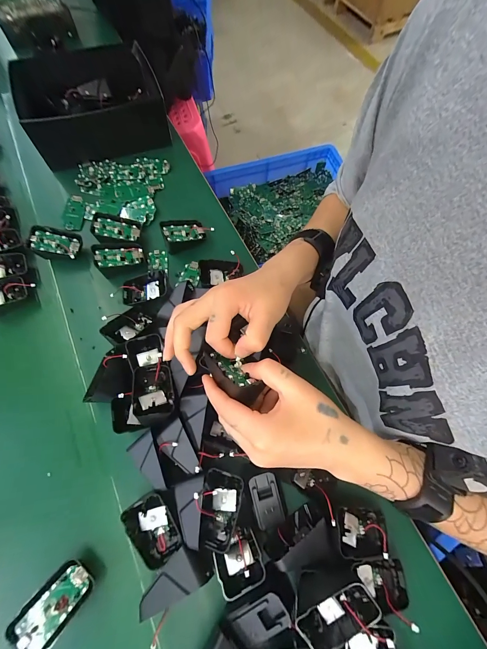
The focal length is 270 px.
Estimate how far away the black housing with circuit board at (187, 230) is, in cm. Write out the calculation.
Edge pixels: (162, 231), (214, 229)
Physical span ≈ 8.4 cm
Span in pixels = √((214 − 162)² + (231 − 229)²) = 52 px
Distance = focal length × physical span ÷ span in pixels = 270 × 8.4 ÷ 52 = 43.6 cm
